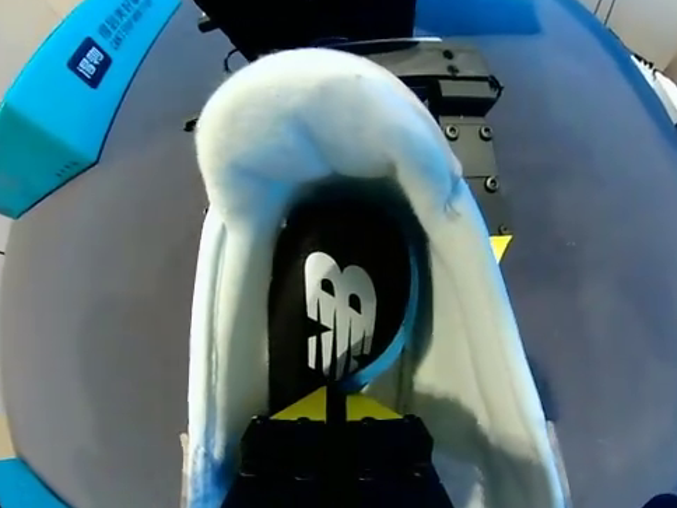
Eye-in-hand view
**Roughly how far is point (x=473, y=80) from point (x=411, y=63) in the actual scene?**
Best guess: 22 mm.

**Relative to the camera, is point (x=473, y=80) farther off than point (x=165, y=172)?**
no

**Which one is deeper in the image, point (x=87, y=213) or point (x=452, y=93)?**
My answer is point (x=87, y=213).

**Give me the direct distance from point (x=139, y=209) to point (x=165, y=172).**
35 mm or so.

